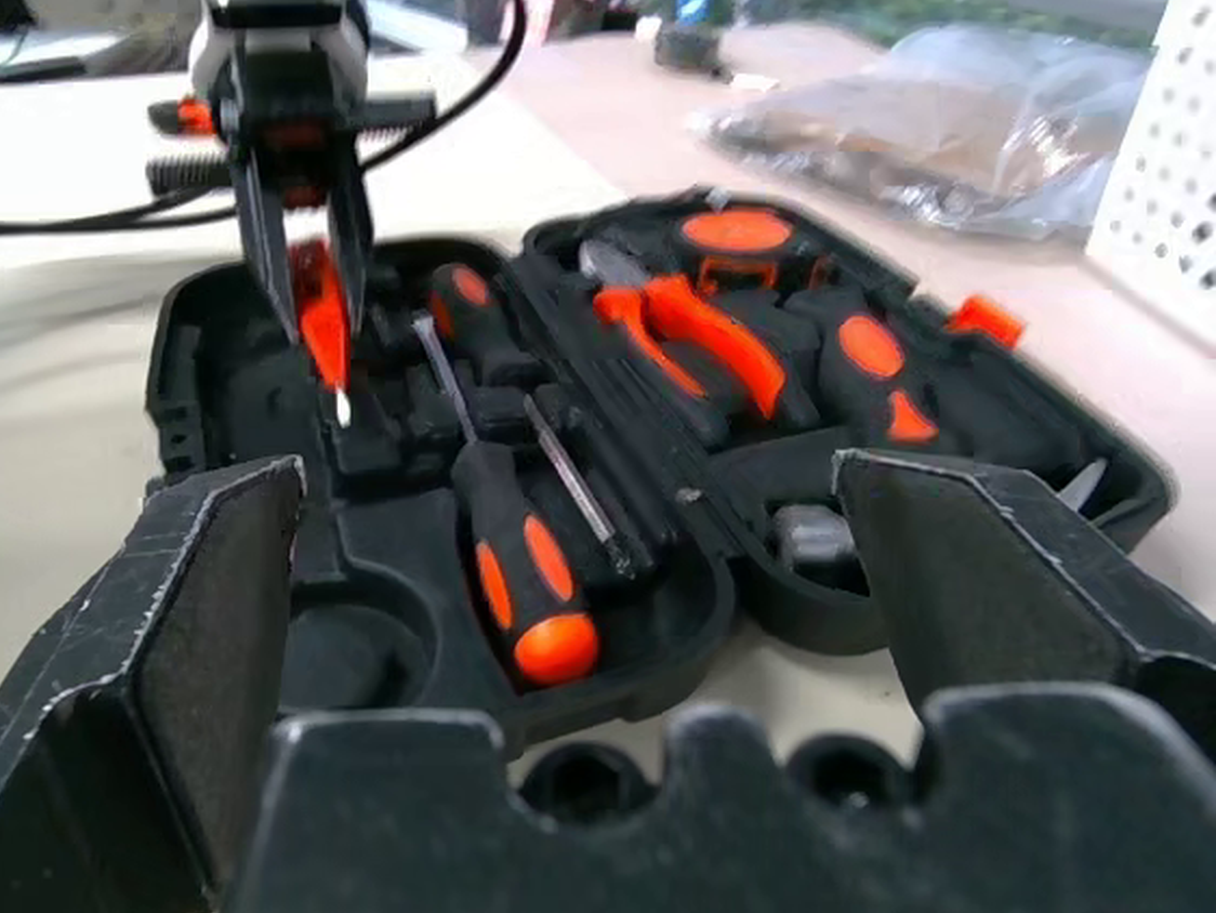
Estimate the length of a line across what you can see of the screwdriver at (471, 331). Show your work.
Physical size ≈ 2.4 cm
Endpoints: (452, 344), (503, 311)
Size in pixels = √((503 − 452)² + (344 − 311)²) = 61 px
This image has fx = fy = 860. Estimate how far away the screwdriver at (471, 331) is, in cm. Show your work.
Distance from the camera = focal length × physical size / size in pixels = 860 × 2.4 / 61 = 33.8 cm
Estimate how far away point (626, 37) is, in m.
0.803
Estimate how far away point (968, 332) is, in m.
0.314
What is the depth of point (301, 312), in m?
0.290
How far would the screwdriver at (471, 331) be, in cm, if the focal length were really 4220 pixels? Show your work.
Distance from the camera = focal length × physical size / size in pixels = 4220 × 2.4 / 61 = 166.0 cm
